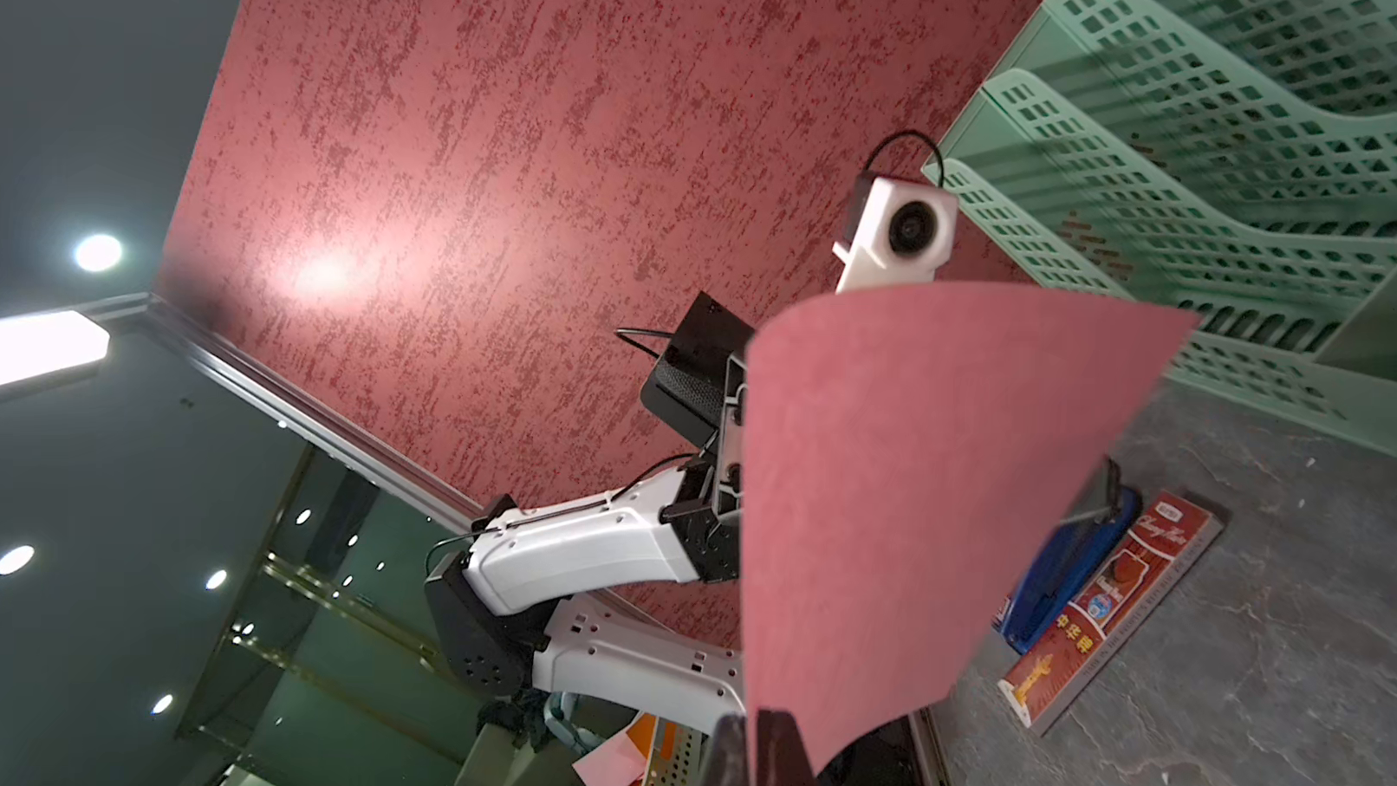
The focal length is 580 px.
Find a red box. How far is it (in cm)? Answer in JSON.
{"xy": [1174, 529], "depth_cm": 41.9}
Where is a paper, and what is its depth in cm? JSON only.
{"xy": [614, 763], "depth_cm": 82.2}
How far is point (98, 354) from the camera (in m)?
0.622
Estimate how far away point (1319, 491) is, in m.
0.367
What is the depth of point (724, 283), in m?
0.697
